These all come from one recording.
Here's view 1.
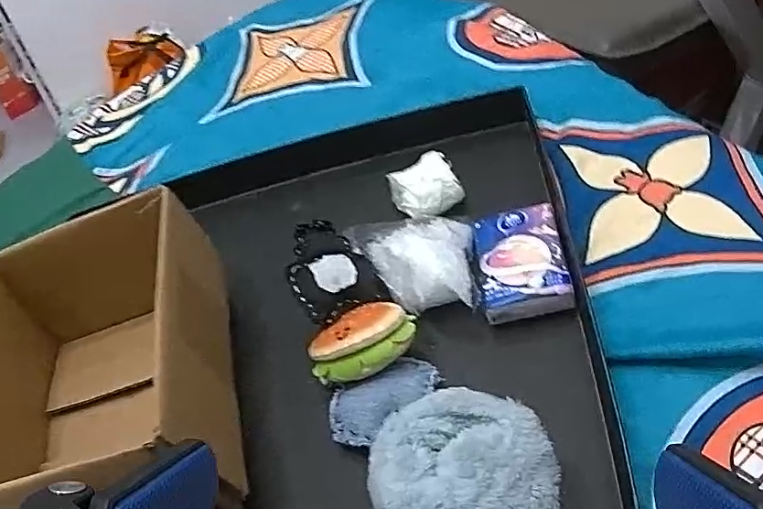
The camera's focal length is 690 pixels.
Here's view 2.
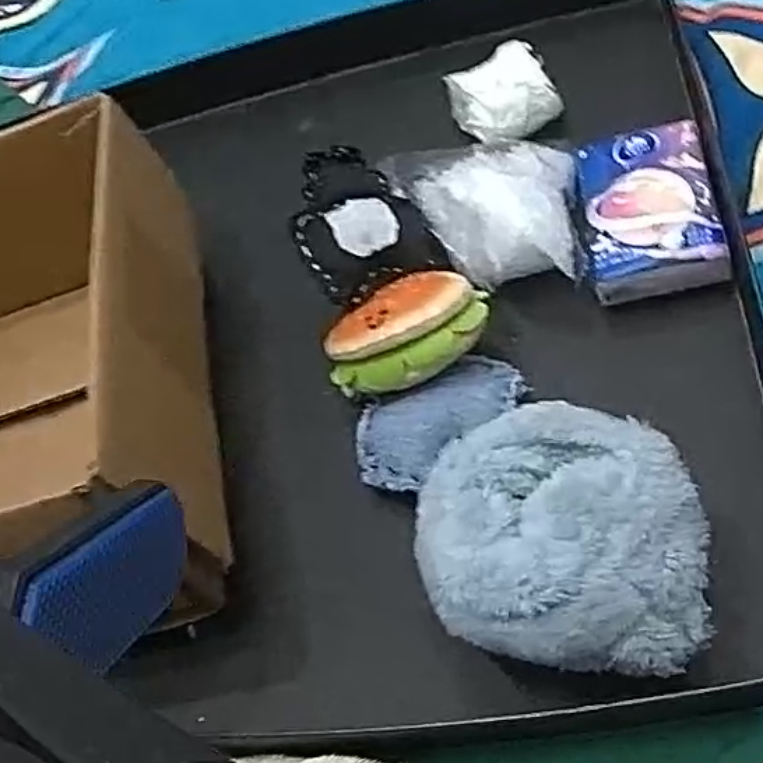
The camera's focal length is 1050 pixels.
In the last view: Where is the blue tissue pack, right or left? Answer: right
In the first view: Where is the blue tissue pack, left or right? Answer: right
